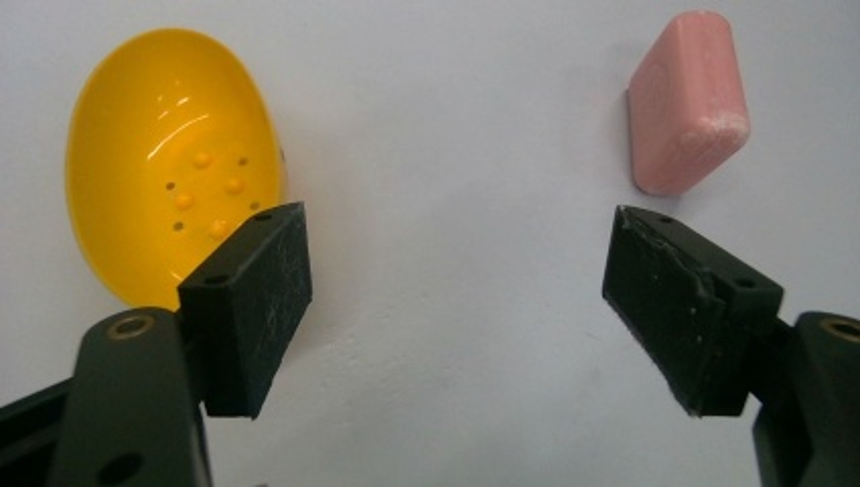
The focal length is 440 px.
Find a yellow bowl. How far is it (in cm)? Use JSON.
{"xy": [175, 167], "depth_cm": 19.0}
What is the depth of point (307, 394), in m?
0.180
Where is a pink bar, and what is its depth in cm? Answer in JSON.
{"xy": [684, 94], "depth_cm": 19.5}
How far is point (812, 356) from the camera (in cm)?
6.1
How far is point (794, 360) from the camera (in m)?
0.065
